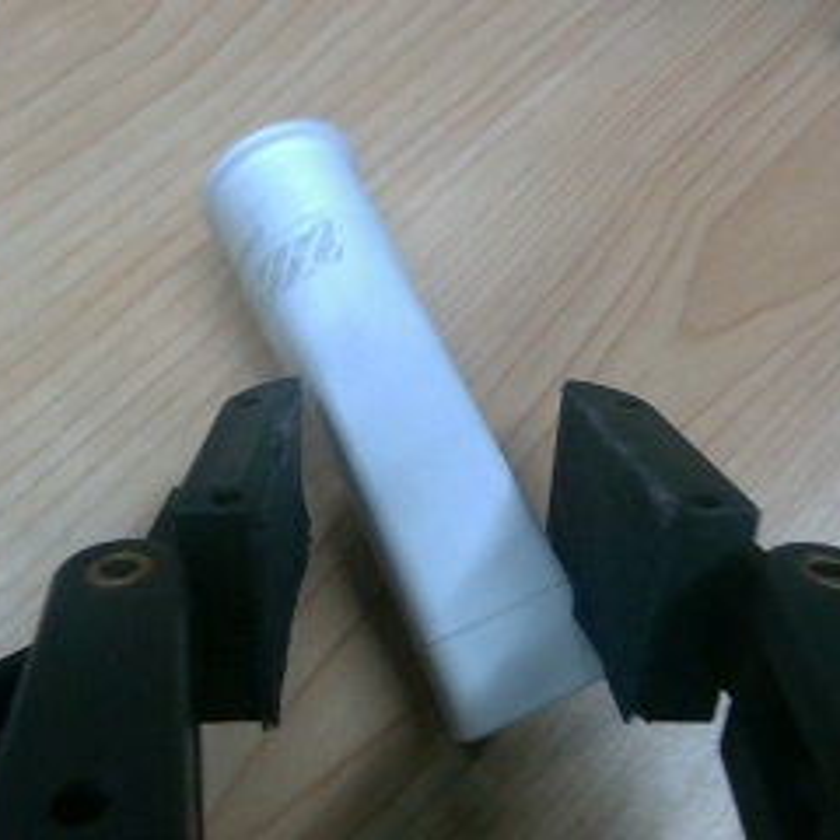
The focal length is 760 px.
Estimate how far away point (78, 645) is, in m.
0.060
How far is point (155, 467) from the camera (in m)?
0.120
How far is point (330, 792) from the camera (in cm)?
10.0
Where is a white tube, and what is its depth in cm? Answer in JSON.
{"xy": [390, 421], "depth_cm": 9.0}
